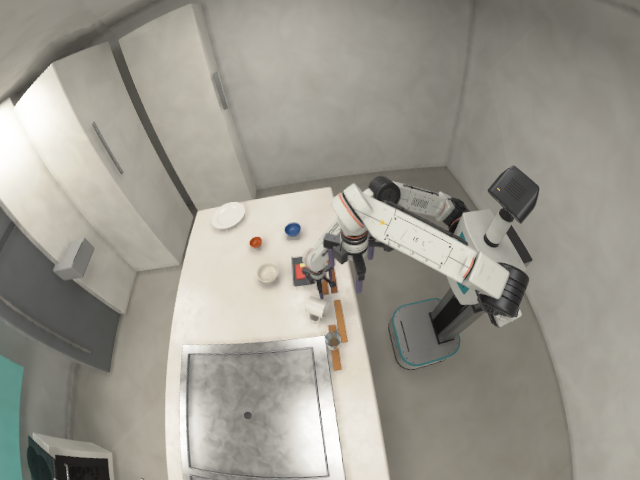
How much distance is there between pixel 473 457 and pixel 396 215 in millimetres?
2142

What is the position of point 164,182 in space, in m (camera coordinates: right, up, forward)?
(-1.779, 0.658, 2.358)

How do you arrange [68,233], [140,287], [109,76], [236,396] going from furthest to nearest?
[140,287] → [68,233] → [109,76] → [236,396]

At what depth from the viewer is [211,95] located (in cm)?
187.8

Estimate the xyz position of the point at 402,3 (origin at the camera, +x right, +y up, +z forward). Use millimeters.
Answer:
(814, 2332, 1506)

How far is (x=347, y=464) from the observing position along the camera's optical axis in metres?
0.696

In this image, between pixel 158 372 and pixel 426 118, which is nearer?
pixel 158 372

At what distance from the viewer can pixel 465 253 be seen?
0.409 m

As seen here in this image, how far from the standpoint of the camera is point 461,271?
1.340 ft

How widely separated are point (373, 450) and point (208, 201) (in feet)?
9.957

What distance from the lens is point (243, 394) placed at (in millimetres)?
911

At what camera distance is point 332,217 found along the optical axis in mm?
1533

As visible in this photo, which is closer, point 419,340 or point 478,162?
point 419,340

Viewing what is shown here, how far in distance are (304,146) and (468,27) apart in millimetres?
2516

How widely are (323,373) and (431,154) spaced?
3155 mm

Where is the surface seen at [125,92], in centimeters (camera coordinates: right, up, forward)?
(-190.2, 144.2, 154.2)

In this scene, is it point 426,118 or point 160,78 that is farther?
point 426,118

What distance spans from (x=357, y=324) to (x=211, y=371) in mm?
746

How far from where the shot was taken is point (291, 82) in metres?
2.165

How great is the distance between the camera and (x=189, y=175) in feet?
8.312

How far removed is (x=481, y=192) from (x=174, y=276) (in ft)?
12.428

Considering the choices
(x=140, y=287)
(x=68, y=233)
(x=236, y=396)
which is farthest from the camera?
(x=140, y=287)

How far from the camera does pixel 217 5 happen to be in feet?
4.507
